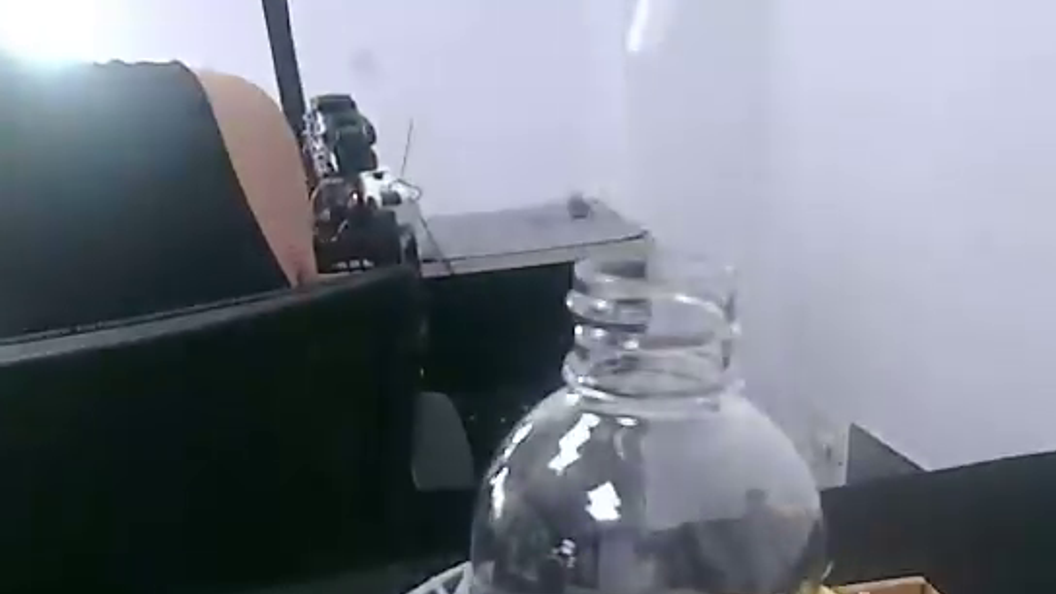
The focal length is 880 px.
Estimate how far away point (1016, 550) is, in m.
0.46
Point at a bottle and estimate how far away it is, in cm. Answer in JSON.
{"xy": [645, 495], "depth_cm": 9.7}
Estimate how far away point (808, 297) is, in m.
1.61
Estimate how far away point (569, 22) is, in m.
1.99
